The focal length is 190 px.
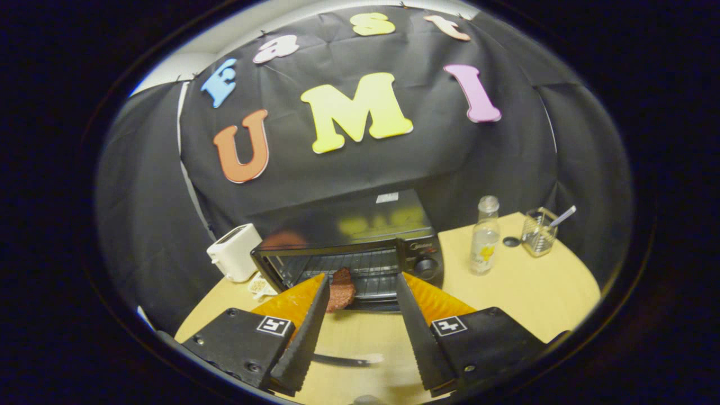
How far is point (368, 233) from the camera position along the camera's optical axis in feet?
0.902

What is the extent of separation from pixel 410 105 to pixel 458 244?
0.525 metres

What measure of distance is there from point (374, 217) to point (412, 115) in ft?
1.401

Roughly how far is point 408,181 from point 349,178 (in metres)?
0.196

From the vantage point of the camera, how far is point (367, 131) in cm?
53.8

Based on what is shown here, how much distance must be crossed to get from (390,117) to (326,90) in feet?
0.851

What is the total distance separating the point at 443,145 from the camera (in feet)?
1.676

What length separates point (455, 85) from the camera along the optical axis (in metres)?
0.423

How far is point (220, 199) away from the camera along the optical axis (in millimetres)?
654

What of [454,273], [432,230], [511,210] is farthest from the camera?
[511,210]

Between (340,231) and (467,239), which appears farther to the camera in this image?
(467,239)

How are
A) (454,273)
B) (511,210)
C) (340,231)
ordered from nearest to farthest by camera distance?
1. (340,231)
2. (454,273)
3. (511,210)

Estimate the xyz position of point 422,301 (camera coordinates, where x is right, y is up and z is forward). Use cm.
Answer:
(3.9, -6.7, 9.4)

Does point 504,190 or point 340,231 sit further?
point 504,190

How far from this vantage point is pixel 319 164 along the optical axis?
1.927 feet

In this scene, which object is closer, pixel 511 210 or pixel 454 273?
pixel 454 273

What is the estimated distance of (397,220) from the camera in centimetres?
29.7

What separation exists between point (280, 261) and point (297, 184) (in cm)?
37.1

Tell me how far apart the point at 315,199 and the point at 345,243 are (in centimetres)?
39.2

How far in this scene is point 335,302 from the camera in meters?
0.305

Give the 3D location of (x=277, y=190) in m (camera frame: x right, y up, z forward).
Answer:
(-0.315, 0.072, 0.625)

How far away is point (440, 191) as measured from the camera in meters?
0.561

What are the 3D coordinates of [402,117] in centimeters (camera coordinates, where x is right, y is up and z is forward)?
(13.8, 33.2, 50.6)
